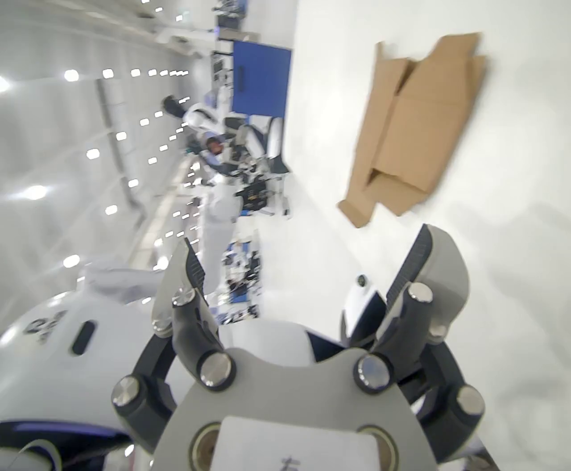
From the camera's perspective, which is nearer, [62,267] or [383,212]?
[383,212]

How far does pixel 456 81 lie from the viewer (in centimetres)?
18.0

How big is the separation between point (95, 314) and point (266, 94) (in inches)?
58.13

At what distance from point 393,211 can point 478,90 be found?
0.437 feet

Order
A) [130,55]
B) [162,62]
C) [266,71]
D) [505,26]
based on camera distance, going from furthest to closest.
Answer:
1. [162,62]
2. [130,55]
3. [266,71]
4. [505,26]

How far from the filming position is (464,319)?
0.178 meters

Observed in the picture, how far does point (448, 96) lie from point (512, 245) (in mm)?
140

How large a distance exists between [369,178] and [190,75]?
8.025 m

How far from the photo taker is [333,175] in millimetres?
400

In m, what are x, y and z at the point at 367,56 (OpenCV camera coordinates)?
(0.110, -0.244, 0.296)

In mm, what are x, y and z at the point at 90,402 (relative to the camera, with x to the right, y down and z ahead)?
(-316, 275, 292)

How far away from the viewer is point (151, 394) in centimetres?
6.5

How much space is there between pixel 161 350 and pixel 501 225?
22.4 centimetres

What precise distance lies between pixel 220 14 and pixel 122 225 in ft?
18.547

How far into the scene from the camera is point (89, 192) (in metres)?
4.271

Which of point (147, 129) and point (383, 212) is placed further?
point (147, 129)

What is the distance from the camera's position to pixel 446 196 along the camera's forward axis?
19.5cm

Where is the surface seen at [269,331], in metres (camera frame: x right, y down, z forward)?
(-0.050, 0.249, 0.501)

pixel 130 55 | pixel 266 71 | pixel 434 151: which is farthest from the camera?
pixel 130 55

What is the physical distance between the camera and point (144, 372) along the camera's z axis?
7.0cm

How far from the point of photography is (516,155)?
0.467 feet

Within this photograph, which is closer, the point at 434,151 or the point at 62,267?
the point at 434,151

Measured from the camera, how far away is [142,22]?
188.97 inches
